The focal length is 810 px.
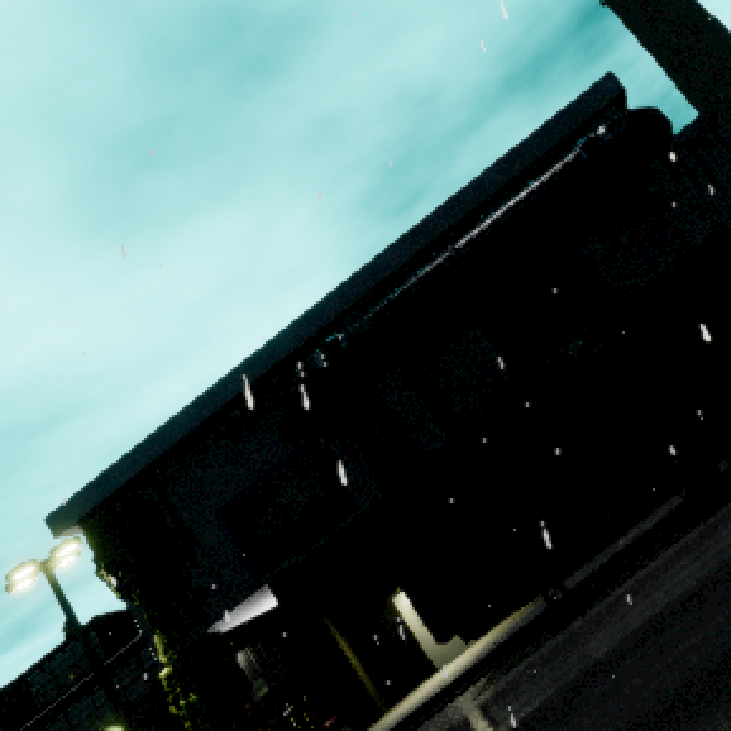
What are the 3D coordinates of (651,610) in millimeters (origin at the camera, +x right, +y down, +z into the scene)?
(4272, 3543, 11832)

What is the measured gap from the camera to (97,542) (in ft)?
92.3

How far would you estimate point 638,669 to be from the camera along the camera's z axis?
376 inches

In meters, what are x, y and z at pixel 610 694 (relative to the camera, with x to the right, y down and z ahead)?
(2.92, 3.73, 9.53)

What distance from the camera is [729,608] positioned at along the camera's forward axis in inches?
349

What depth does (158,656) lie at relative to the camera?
89.4ft

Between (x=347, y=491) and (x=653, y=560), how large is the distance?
38.8 feet

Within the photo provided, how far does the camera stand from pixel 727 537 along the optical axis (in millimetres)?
12370

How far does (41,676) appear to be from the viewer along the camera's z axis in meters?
44.0

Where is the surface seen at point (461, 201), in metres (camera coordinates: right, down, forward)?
(3.03, -5.02, 23.85)

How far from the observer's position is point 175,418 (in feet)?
88.0

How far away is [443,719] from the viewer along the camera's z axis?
17.6 meters

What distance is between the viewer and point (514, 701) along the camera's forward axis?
1354 centimetres
